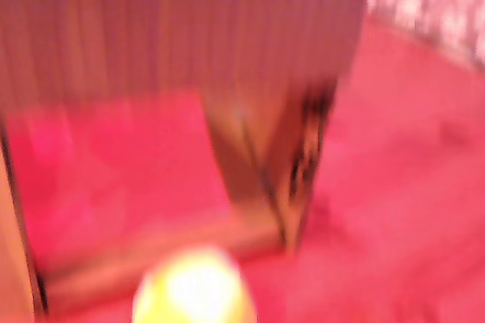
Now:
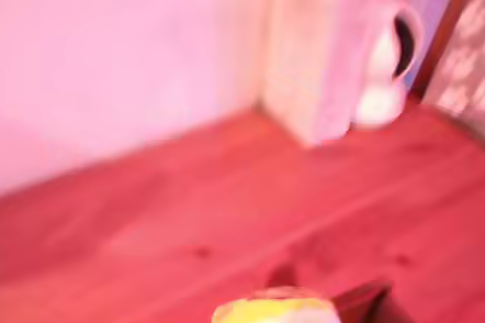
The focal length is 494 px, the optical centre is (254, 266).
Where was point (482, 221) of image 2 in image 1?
[384, 67]
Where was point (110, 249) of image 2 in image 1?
hidden
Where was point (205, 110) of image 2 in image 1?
out of view
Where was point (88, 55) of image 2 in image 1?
out of view
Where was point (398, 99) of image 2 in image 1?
out of view
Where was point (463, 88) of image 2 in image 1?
out of view
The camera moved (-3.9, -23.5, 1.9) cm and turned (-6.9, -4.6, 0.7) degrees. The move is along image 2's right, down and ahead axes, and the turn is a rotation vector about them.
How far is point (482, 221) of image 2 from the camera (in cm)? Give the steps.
Same point in image 1: (384, 67)
Lens distortion: small
Without the rotation = (384, 67) rotated by (6.9, 4.6, -0.7) degrees = (434, -14)
Parallax in y = -14 - 221 = -235 px
Pixels from centre = -14 - 266 = -280 px
Depth = (focal length * move down - pixels from centre * move ahead) / parallax = (494 * (-23.5) - (-280) * 1.9) / (-235) = (-11609 - (-532)) / (-235) = -11077 / (-235) = 47.1 cm
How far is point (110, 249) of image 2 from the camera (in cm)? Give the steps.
Same point in image 1: hidden, so can't triangulate
Depth: about 42.4 cm
